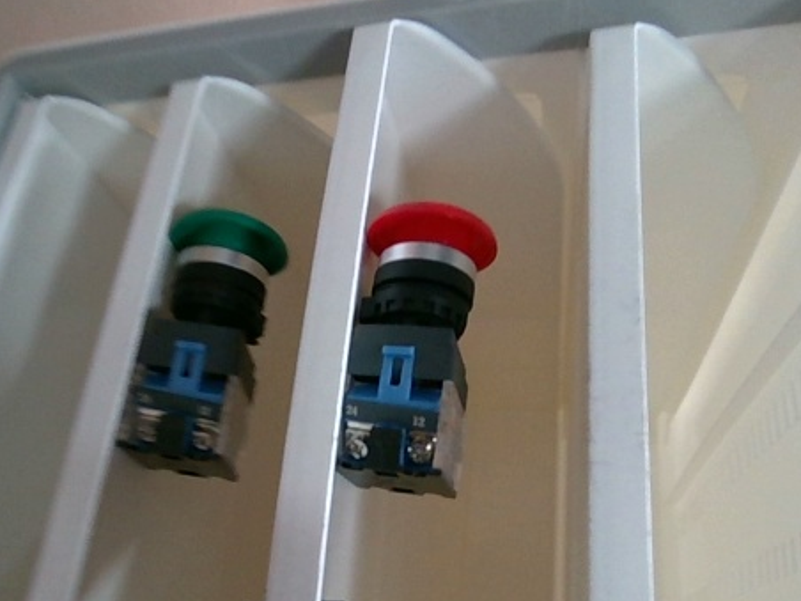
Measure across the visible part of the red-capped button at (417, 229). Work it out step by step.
True size ≈ 3.3 cm
Endpoints: (372, 223), (495, 240)
Apparent size = sqrt((495 - 372)^2 + (240 - 223)^2) = 124 px
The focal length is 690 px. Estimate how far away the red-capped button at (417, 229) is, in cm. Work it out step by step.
Distance from the camera = focal length * true size / apparent size = 690 * 3.3 / 124 = 18.4 cm
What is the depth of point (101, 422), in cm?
17.4
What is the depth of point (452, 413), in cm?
16.7
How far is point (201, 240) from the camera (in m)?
0.194
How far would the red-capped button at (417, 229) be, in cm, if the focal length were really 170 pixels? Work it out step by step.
Distance from the camera = focal length * true size / apparent size = 170 * 3.3 / 124 = 4.5 cm
